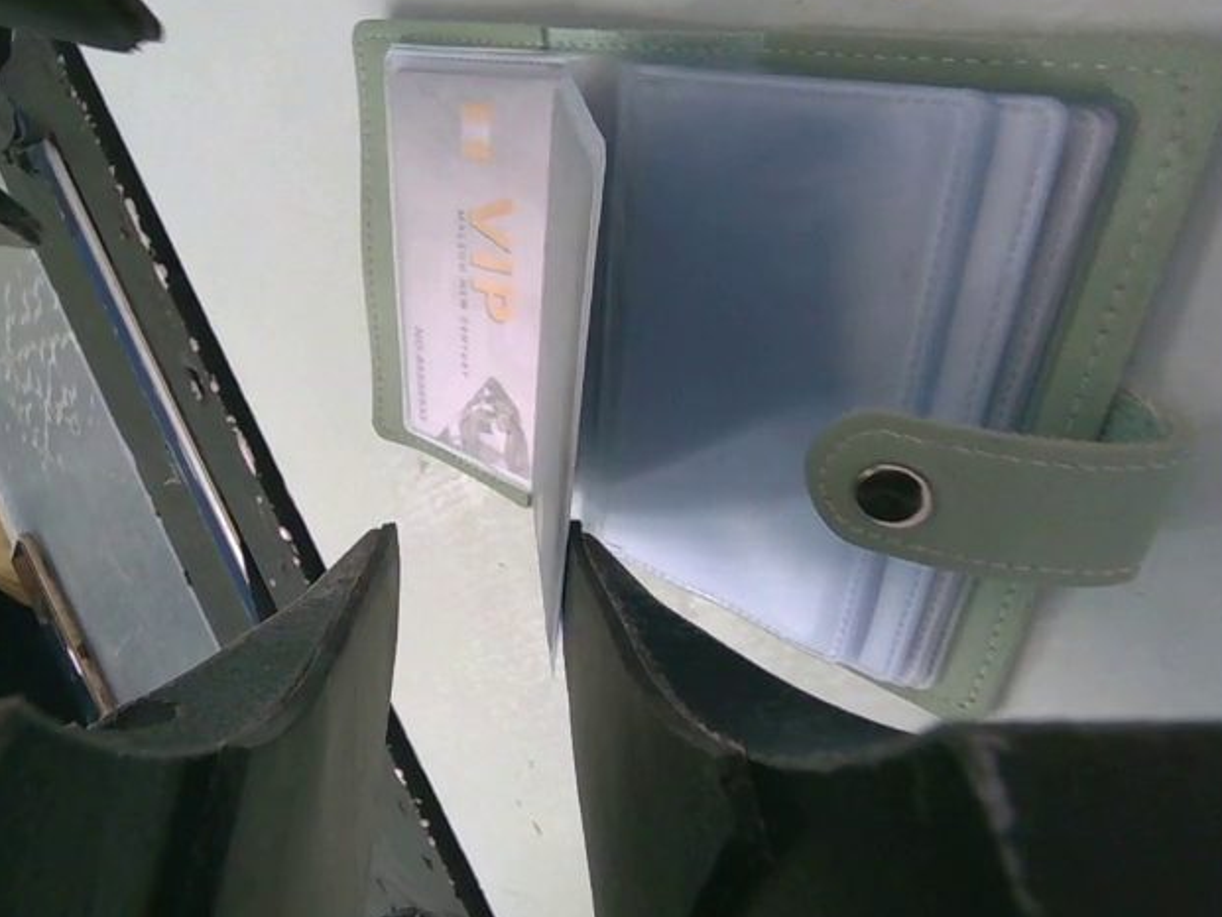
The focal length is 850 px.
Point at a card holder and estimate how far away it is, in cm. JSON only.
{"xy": [1097, 451], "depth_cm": 10.0}
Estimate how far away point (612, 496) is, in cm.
17.2
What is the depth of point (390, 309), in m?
0.21
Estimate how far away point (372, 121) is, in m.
0.20
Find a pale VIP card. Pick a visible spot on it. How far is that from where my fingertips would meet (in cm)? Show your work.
Where the fingertips would meet: at (478, 547), depth: about 14.9 cm
Pale VIP card: at (471, 107), depth: about 17.0 cm
Ahead = object depth - fingertip depth = 17.0 - 14.9 = 2.1 cm
Right of the fingertips: about -0.2 cm
Down from the fingertips: about -8.6 cm
Distance = sqrt(ahead^2 + right^2 + down^2) = sqrt(2.1^2 + (-0.2)^2 + (-8.6)^2) = 8.9 cm
